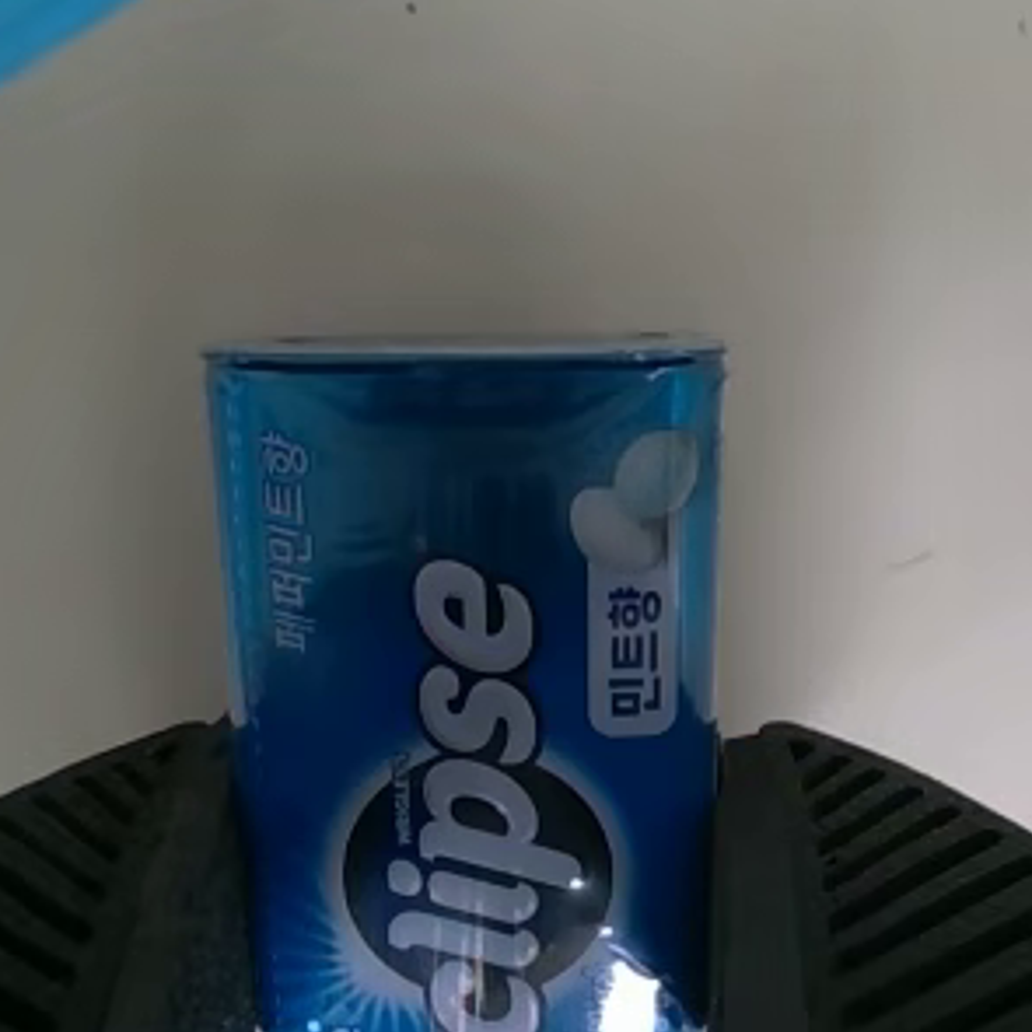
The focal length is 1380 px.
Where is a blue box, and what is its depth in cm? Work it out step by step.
Pixel: (470, 526)
Edge pixels: (239, 791), (711, 786)
Size in the image = √((711 - 239)² + (791 - 786)²) = 472 px
True size ≈ 3.7 cm
Distance from the camera = focal length × true size / size in the image = 1380 × 3.7 / 472 = 10.8 cm
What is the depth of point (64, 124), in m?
0.121
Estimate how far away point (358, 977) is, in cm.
10.9
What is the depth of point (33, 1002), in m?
0.082
